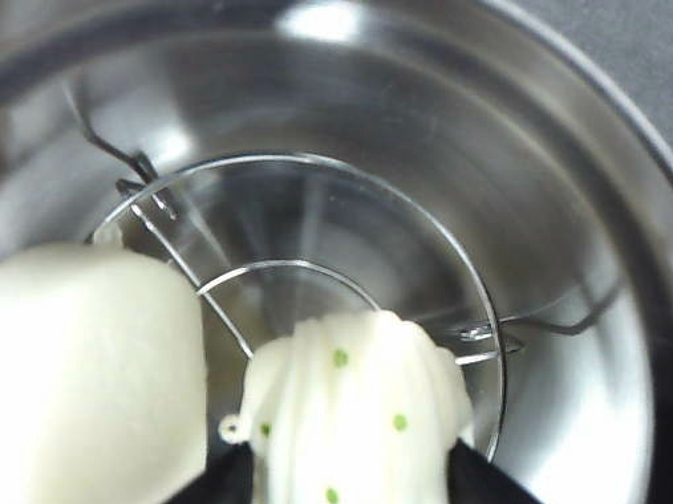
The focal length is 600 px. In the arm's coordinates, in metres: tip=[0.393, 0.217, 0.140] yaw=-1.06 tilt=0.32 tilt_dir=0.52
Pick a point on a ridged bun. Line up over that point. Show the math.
Ridged bun: at (360, 451)
Going straight down, the gripper lands at: (353, 460)
Offset right in the picture ≈ 0.001 m
Offset up in the picture ≈ 0.005 m
Picture right, in the arm's axes = (cos(yaw), sin(yaw)) = (cos(-1.06), sin(-1.06)) = (0.489, -0.872)
Picture up, in the arm's axes = (-sin(yaw), cos(yaw)) = (0.872, 0.489)
Move = offset right × picture right + offset up × picture up = 0.001 × (0.489, -0.872) + 0.005 × (0.872, 0.489) = (0.005, 0.002) m
Target = tip + move = (0.393, 0.217) + (0.005, 0.002) = (0.398, 0.219) m
Distance to move = √(0.005² + 0.002²) = 0.005 m
Already lined up (within 0.02 m)? 0.005 < 0.02, so yes
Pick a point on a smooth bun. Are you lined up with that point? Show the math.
Smooth bun: at (61, 398)
Going straight down, the gripper lands at: (353, 460)
Offset right in the picture ≈ -0.053 m
Offset up in the picture ≈ 0.015 m
Picture right, in the arm's axes = (cos(yaw), sin(yaw)) = (cos(-1.06), sin(-1.06)) = (0.489, -0.872)
Picture up, in the arm's axes = (-sin(yaw), cos(yaw)) = (0.872, 0.489)
Move = offset right × picture right + offset up × picture up = -0.053 × (0.489, -0.872) + 0.015 × (0.872, 0.489) = (-0.013, 0.054) m
Target = tip + move = (0.393, 0.217) + (-0.013, 0.054) = (0.380, 0.271) m
Distance to move = √((-0.013)² + 0.054²) = 0.056 m
Lined up (within 0.02 m)? 0.056 ≥ 0.02, so no
